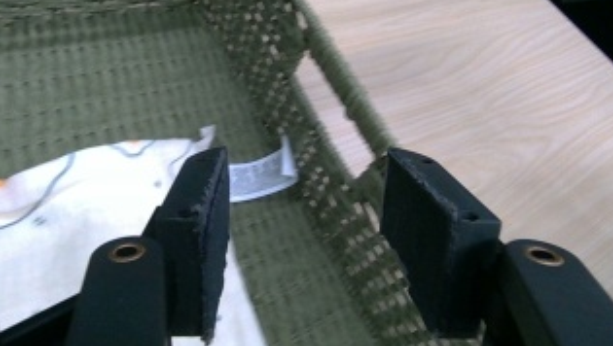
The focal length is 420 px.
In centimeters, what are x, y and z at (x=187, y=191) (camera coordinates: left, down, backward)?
(2.3, 0.4, -8.0)

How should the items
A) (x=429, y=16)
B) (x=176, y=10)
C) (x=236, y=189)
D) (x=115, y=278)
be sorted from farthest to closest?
1. (x=429, y=16)
2. (x=176, y=10)
3. (x=236, y=189)
4. (x=115, y=278)

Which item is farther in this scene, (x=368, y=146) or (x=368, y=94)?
(x=368, y=94)

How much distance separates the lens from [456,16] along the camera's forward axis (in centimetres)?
51.0

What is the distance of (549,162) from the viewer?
0.434m

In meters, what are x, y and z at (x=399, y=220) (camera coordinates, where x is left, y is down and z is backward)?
(-0.021, 0.011, -0.097)

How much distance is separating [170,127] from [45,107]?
8.5 cm

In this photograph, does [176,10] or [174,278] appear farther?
[176,10]

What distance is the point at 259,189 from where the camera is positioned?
0.295 m

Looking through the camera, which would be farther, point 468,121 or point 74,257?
point 468,121

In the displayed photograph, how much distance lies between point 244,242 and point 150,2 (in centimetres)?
22.2

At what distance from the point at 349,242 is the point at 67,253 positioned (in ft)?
0.541

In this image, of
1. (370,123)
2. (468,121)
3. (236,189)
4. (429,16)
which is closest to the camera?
(370,123)

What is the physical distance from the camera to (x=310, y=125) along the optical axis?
26.8 centimetres

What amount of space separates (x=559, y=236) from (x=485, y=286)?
36.5 centimetres

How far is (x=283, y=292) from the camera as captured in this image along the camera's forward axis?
0.890 ft

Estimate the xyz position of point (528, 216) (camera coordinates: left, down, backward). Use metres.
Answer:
(-0.193, 0.038, -0.388)

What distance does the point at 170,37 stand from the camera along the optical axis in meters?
0.341

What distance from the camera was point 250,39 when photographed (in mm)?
306

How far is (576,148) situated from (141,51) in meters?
0.439

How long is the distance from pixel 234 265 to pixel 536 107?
381 mm

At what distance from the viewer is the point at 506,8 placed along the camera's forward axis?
22.05 inches

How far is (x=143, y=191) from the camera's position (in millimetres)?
255
